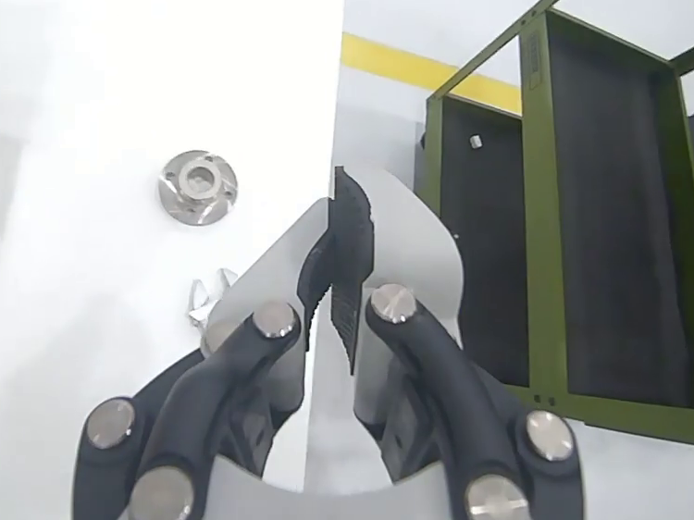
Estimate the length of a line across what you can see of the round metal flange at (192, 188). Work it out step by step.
Physical span ≈ 5.5 cm
Edges: (158, 188), (237, 188)
Span in the image = 237 - 158 = 79 px
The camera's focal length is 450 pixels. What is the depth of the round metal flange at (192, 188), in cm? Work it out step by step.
Depth = focal length * physical span / span in the image = 450 * 5.5 / 79 = 31.3 cm
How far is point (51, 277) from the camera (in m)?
0.287
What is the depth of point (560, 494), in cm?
6.2
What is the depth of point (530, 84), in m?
0.742
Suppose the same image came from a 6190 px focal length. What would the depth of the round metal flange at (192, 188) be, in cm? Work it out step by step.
Depth = focal length * physical span / span in the image = 6190 * 5.5 / 79 = 430.9 cm
